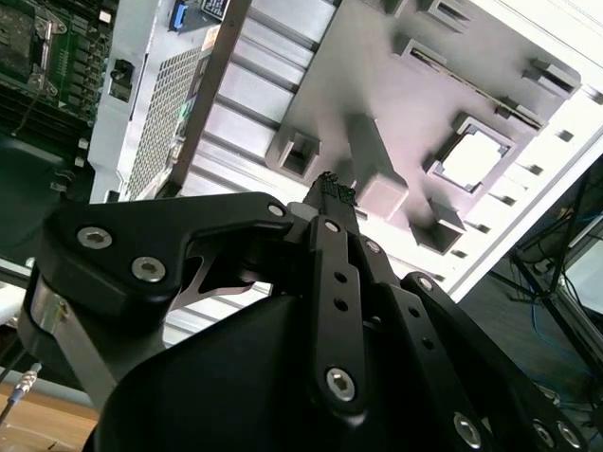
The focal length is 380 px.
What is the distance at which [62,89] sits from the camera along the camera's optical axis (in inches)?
13.02

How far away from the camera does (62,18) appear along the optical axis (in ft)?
0.989

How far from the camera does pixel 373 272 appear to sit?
0.111 metres

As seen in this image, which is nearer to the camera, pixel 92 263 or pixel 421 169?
pixel 92 263

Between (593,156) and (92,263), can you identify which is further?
(593,156)

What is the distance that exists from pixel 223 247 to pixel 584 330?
4.707ft

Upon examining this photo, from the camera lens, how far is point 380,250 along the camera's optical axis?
127 mm

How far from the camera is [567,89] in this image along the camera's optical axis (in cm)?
31.0

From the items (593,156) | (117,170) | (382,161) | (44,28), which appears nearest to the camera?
(117,170)

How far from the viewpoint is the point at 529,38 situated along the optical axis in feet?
1.022

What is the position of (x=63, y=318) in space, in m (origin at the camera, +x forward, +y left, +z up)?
(0.074, 0.047, -0.018)

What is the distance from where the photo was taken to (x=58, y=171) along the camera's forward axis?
0.353 m

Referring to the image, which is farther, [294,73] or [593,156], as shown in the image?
[593,156]

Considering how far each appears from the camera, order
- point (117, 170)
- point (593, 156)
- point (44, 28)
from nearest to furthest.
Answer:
point (117, 170) < point (44, 28) < point (593, 156)

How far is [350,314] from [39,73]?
0.371m

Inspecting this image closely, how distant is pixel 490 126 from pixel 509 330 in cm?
159.0

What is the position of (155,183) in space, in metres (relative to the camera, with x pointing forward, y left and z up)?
(0.328, 0.127, 0.037)

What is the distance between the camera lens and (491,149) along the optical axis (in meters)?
0.346

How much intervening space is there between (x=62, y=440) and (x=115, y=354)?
111.4cm

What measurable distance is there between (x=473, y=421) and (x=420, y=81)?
319 millimetres

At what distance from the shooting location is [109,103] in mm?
188

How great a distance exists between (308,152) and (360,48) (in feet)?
0.327

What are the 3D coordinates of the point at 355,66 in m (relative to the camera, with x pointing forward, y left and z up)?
(0.328, -0.047, 0.140)
